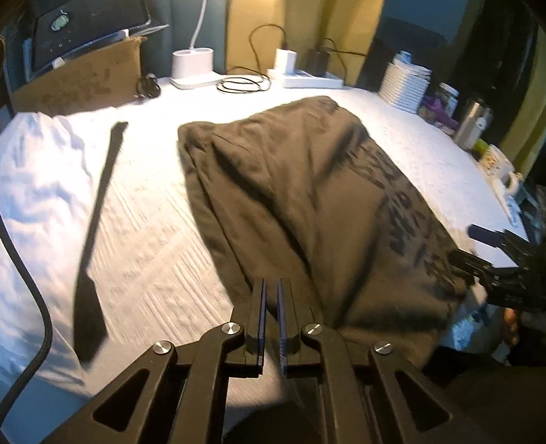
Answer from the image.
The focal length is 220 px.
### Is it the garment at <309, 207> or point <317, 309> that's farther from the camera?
the garment at <309, 207>

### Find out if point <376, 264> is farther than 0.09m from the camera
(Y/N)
Y

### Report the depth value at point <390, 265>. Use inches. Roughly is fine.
6in

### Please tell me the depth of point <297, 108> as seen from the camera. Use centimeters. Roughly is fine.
29cm

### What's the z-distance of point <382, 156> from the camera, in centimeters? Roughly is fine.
26cm

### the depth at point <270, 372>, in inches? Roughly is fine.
5in

